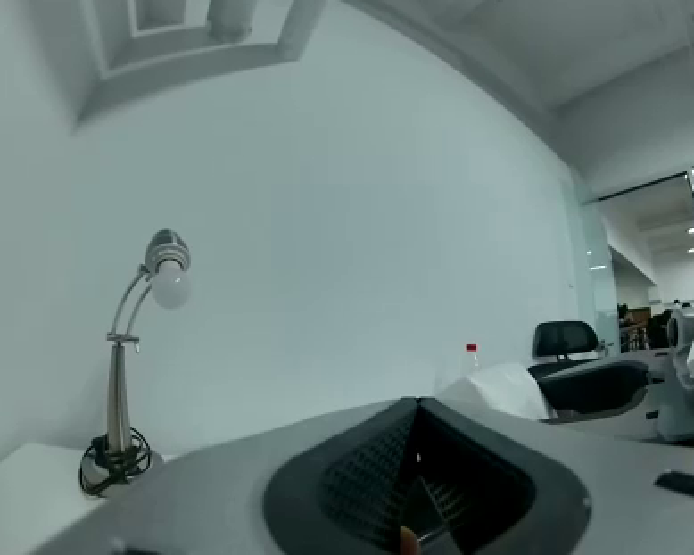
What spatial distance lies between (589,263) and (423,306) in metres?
1.73

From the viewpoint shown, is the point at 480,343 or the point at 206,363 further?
the point at 480,343

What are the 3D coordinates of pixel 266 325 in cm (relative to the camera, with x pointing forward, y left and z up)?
(65.1, 19.2, -11.4)

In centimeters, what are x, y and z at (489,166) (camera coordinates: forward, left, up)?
(113.1, -68.0, 55.3)

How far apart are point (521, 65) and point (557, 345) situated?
2577 mm

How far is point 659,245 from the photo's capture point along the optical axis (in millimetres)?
3446

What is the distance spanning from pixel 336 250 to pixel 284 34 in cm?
70.9

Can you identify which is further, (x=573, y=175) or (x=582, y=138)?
(x=582, y=138)

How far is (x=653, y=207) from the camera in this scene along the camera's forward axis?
2.79m

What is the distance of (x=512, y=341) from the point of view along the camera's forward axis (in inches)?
39.88

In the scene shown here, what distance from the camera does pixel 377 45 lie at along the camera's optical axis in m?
0.94

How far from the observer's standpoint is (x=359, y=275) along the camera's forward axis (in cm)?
76.5

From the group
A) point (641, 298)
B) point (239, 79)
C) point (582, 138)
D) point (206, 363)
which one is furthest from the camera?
point (641, 298)

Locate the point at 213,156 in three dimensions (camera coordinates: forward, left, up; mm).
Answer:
(647, 350, 299)

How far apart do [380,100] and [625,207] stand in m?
5.21

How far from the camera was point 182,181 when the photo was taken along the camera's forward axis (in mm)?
613

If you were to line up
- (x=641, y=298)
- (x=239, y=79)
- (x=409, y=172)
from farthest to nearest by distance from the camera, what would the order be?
(x=641, y=298)
(x=409, y=172)
(x=239, y=79)

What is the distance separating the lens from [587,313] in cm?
142.6

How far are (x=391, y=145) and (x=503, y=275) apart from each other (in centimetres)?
73.1

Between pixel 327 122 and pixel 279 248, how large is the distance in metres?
0.44

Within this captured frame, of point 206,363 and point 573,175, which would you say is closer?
point 206,363

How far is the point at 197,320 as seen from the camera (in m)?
0.59

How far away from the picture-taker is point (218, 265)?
62.7 cm
